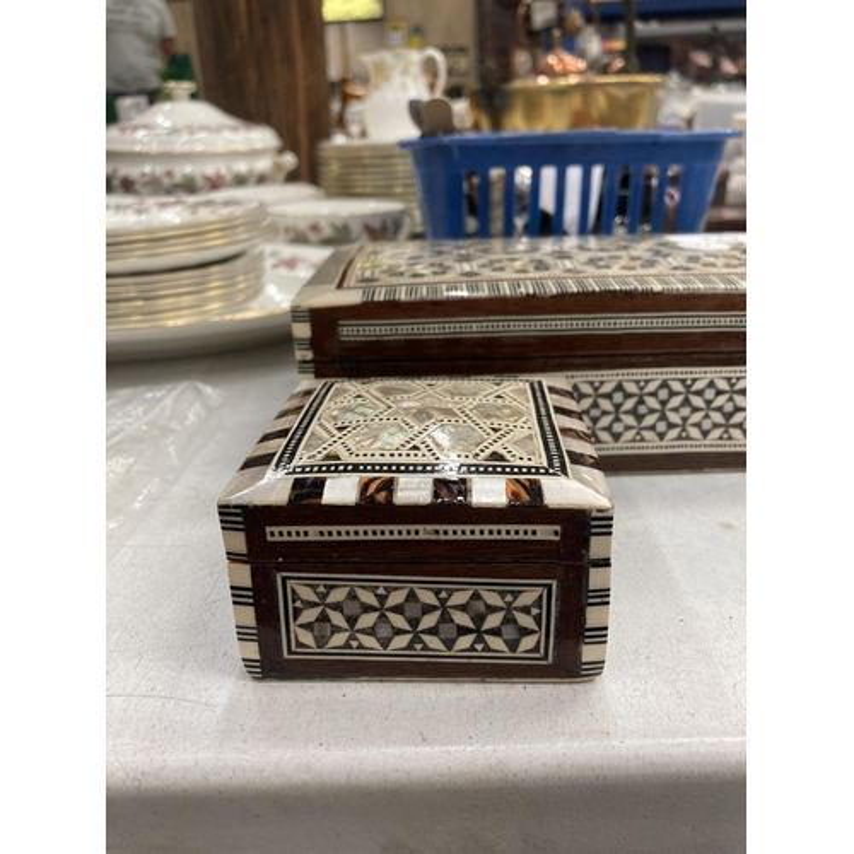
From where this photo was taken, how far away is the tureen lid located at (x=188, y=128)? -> Roughly 1165 mm from the viewpoint.
